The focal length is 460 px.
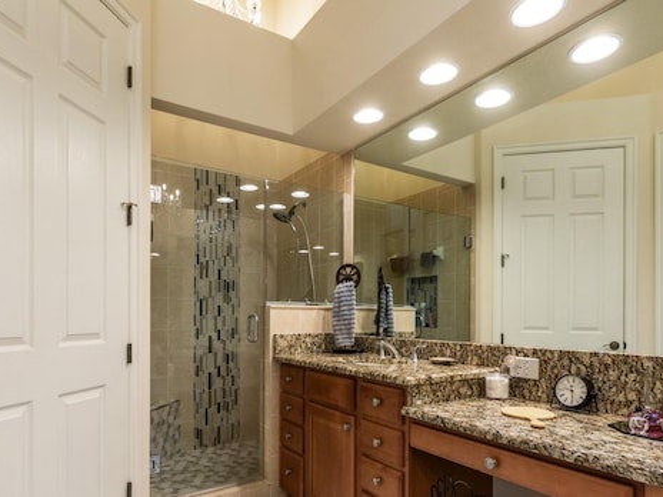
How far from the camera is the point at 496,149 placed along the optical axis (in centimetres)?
224

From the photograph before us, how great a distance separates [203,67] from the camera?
2.56 m

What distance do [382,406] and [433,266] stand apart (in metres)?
0.92

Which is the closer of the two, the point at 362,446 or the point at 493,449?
the point at 493,449

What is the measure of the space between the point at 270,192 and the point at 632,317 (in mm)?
2166

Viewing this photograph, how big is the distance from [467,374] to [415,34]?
146 cm

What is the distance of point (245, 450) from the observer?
2889 mm

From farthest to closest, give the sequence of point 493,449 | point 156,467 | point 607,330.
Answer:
1. point 156,467
2. point 607,330
3. point 493,449

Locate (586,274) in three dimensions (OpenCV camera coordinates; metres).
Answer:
(1.01, 0.11, 1.88)

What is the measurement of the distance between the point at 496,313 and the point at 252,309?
4.78ft

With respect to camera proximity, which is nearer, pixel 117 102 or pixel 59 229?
pixel 59 229

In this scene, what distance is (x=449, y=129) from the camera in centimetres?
248

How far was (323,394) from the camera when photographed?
2371mm

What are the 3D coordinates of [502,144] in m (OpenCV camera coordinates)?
(0.80, -0.49, 2.21)

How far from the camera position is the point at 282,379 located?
279 centimetres

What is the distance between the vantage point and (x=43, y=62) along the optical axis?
1646 mm

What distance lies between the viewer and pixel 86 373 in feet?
5.80

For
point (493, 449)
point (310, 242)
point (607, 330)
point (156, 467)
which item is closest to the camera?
point (493, 449)

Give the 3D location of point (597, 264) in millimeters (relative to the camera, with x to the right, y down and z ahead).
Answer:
(1038, 64, 1855)

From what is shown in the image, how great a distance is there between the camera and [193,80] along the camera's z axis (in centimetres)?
251

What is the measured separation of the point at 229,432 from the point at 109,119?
2018 millimetres

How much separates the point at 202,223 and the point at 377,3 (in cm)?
158
